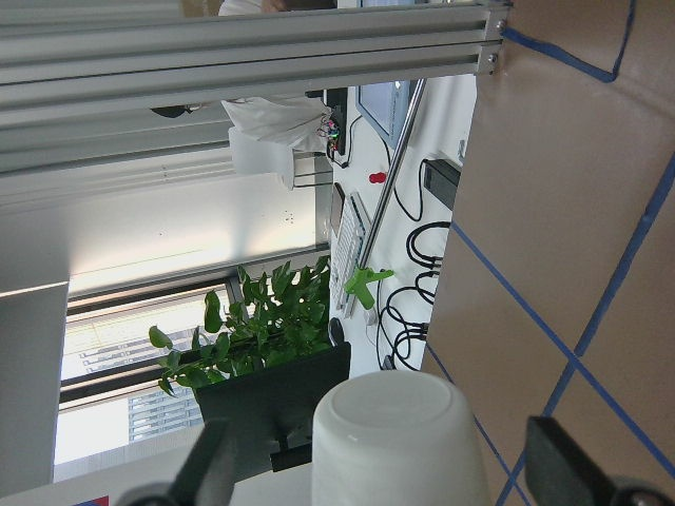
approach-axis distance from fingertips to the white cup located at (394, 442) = 28 mm
